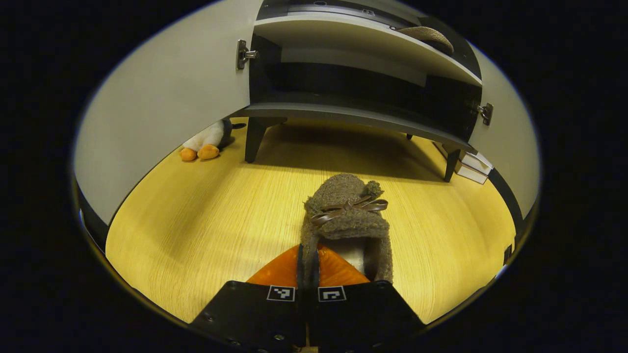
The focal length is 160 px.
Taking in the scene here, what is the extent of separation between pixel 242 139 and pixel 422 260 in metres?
0.516

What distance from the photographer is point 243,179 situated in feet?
0.929

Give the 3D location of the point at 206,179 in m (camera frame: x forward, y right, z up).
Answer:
(0.272, -0.220, 0.000)

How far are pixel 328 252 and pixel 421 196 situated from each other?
0.253 metres

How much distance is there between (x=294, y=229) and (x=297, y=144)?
25.9cm

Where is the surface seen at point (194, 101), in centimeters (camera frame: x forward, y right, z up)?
(10.0, -11.5, 8.5)

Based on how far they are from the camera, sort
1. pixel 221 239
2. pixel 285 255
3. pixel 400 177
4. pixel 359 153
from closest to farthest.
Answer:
pixel 285 255 < pixel 221 239 < pixel 400 177 < pixel 359 153

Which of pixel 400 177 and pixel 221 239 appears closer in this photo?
pixel 221 239

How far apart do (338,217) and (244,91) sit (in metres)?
0.226

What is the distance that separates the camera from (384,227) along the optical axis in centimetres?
12.3

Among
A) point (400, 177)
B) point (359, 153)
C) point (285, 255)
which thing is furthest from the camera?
point (359, 153)

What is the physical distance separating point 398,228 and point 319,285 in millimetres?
186

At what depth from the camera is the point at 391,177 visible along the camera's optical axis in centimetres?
30.5

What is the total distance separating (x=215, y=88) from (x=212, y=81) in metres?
0.011

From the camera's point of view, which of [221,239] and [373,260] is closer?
[373,260]

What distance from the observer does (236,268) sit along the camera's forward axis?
0.148 metres

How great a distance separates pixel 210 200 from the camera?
0.231 metres

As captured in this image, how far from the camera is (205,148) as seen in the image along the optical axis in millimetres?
302

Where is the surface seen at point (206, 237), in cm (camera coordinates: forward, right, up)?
(17.6, -15.6, -9.7)

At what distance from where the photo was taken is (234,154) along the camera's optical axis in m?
0.348

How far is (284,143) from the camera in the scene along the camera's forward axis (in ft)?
1.292

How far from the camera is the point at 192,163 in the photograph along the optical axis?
1.007ft

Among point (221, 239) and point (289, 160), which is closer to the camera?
point (221, 239)
